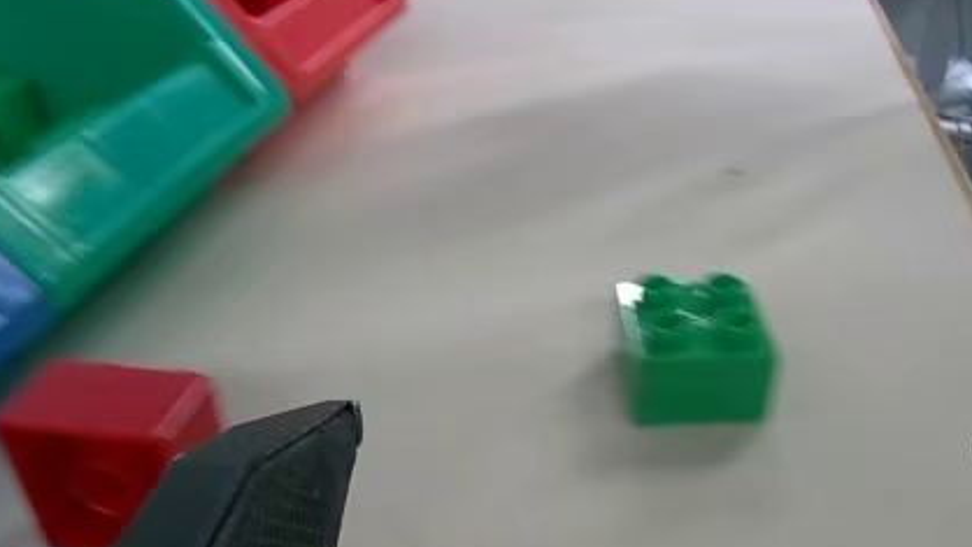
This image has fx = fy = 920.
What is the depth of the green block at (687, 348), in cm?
20.7
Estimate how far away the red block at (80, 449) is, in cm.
16.2
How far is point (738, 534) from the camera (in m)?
0.183
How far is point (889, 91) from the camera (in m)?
0.392
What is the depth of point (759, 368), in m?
0.203
